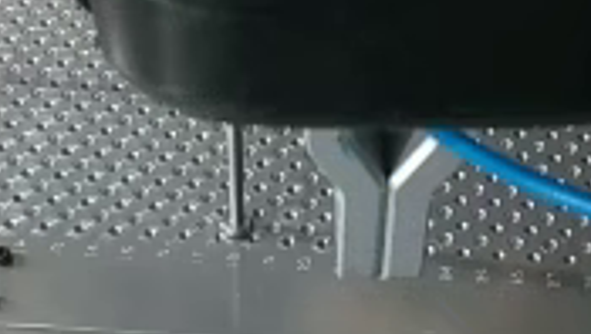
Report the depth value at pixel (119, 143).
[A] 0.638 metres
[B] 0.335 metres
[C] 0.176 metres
A
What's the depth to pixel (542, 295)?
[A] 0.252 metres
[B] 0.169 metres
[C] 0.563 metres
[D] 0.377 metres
C
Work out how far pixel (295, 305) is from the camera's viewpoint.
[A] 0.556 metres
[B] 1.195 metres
A
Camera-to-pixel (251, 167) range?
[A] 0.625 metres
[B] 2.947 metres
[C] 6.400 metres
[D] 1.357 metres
A
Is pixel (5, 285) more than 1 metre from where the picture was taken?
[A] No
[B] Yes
A
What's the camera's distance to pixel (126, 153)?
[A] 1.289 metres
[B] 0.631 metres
B
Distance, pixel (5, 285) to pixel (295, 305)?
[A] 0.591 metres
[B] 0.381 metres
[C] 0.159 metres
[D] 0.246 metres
C
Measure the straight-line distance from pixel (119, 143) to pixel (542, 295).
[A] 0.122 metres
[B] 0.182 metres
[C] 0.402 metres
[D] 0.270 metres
D
